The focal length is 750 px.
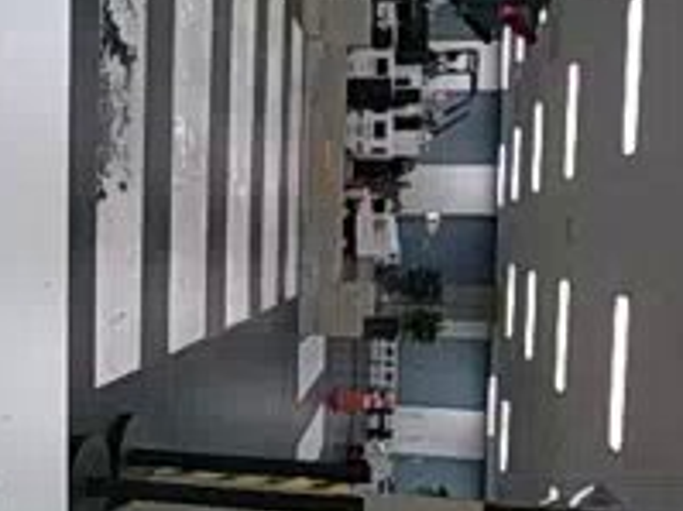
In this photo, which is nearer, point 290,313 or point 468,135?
point 290,313

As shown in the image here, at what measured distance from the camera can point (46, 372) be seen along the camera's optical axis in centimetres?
53.4

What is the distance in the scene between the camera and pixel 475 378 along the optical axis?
1256.1 centimetres

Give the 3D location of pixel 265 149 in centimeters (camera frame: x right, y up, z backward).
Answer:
(-50.9, 69.9, -491.0)

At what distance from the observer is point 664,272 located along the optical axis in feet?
17.433

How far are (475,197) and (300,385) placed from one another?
6920 mm

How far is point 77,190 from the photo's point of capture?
2193mm

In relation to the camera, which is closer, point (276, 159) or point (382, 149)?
point (276, 159)

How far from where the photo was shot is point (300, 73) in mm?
6190

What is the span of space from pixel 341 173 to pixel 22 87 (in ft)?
23.837

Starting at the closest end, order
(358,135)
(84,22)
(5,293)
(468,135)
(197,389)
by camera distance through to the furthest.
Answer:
1. (5,293)
2. (84,22)
3. (197,389)
4. (358,135)
5. (468,135)

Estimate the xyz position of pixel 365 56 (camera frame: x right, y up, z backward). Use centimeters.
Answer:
(25.6, 235.2, -895.7)

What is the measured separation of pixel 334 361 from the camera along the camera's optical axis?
9.711 metres

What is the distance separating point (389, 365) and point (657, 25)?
7993 millimetres

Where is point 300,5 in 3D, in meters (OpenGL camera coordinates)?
(-0.348, 2.024, -6.069)

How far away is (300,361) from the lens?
6.735 meters

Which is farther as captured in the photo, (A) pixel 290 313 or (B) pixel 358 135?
(B) pixel 358 135

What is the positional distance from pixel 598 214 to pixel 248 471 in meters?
5.434

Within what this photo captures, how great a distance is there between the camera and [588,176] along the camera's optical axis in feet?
25.104

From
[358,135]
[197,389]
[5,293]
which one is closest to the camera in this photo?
[5,293]

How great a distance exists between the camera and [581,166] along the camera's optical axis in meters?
8.020

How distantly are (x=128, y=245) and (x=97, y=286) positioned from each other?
0.909 feet

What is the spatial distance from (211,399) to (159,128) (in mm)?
1509
